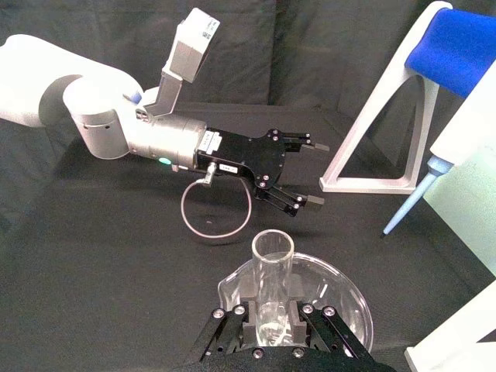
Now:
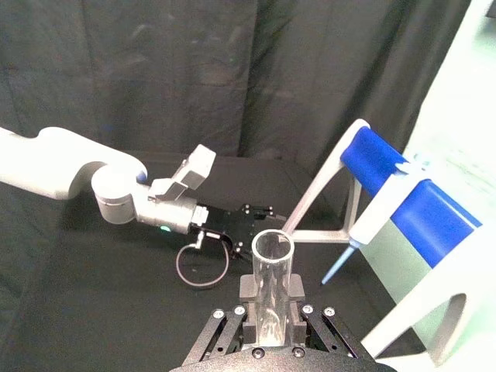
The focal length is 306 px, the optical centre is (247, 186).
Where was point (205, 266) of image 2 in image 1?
[223, 217]
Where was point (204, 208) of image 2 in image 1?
[217, 133]
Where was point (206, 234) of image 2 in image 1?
[219, 166]
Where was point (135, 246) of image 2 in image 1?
[138, 194]
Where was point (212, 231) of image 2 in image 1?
[227, 161]
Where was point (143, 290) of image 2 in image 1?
[142, 244]
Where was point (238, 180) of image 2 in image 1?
[268, 127]
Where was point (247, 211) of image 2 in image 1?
[275, 138]
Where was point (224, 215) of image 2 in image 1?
[243, 141]
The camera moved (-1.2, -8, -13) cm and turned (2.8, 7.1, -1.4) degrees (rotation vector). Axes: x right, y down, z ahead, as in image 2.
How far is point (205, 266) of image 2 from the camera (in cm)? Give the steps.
Match in image 1: (223, 217)
Lens distortion: small
Without the rotation = (223, 217) rotated by (-2.8, -7.1, 1.4) degrees = (183, 232)
Parallax in y = 232 − 266 = -34 px
Pixels from centre = 232 − 186 = 46 px
Depth = (focal length × move down − pixels from centre × move ahead) / parallax = (306 × (-8) − 46 × (-13)) / (-34) = (-2448 − (-598)) / (-34) = -1850 / (-34) = 54.4 cm
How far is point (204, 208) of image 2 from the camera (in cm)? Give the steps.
Match in image 1: (217, 133)
Lens distortion: small
Without the rotation = (217, 133) rotated by (-2.8, -7.1, 1.4) degrees = (180, 146)
Parallax in y = 146 − 208 = -62 px
Pixels from centre = 146 − 186 = -40 px
Depth = (focal length × move down − pixels from centre × move ahead) / parallax = (306 × (-8) − (-40) × (-13)) / (-62) = (-2448 − 520) / (-62) = -2968 / (-62) = 47.9 cm
